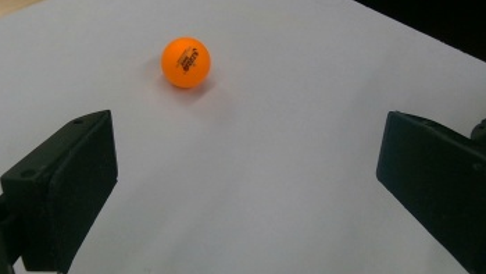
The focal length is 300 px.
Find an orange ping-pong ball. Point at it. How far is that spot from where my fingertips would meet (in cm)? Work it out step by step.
Where the fingertips would meet: pixel (242, 126), depth ~ 11.2 cm
Orange ping-pong ball: pixel (185, 54), depth ~ 22.9 cm
Ahead = object depth - fingertip depth = 22.9 - 11.2 = 11.7 cm
Right of the fingertips ~ -3.2 cm
Down from the fingertips ~ -5.2 cm
Total distance = sqrt(ahead**2 + right**2 + down**2) = sqrt(11.7**2 + (-3.2)**2 + (-5.2)**2) = 13.2 cm
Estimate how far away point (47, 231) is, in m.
0.07
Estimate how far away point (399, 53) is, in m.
0.34
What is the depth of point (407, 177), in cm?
8.6
